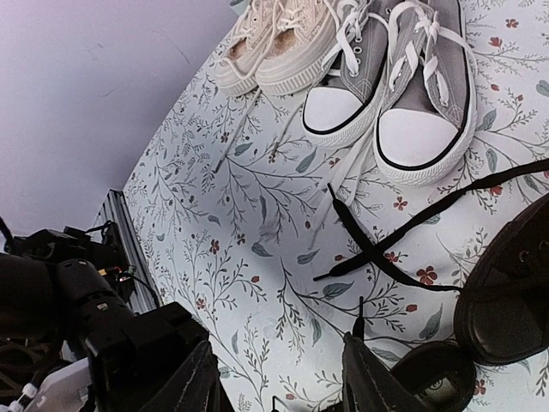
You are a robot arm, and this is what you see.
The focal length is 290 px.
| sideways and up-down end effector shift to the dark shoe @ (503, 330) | 5.5 in to the right, 1.6 in down |
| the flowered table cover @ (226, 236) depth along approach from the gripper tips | 9.7 in |
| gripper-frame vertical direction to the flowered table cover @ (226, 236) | down |
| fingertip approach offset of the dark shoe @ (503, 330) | 0.9 in |
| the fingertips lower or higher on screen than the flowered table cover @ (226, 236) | lower |
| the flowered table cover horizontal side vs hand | left |
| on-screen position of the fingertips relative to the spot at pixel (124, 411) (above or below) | above |
